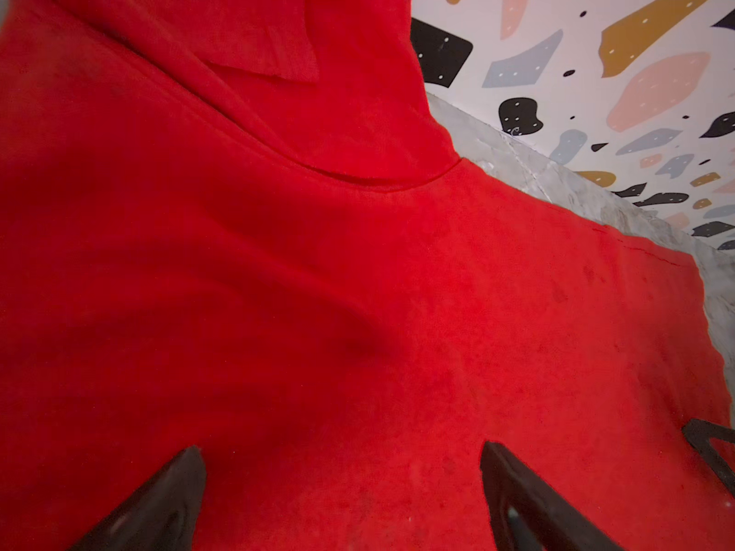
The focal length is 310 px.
Prompt: Looking at this photo, what's the depth of the red t-shirt at (24, 334), in inches? Leave out the unit.
Response: 2.9

Prompt: Between the spot at pixel (44, 515) and the spot at pixel (686, 37), what's closest to the camera?
Response: spot at pixel (44, 515)

Prompt: Between the spot at pixel (654, 201) and the spot at pixel (71, 496), which is at greater depth?
Response: spot at pixel (654, 201)

Prompt: Find the distance between the spot at pixel (315, 182) and the camera. (Unit: inches) Leave out the unit.
Response: 5.2

Prompt: What's the camera's distance to the spot at pixel (173, 191), in inches? Leave out the unit.
Response: 4.0

Prompt: Give the depth of the spot at pixel (8, 61) relative to the camera. (Unit: inches) Leave out the unit.
Response: 3.3

Prompt: How long would a straight line from the red t-shirt at (24, 334) to the spot at pixel (44, 515) be, in inches? Leave out the unit.
Response: 1.7

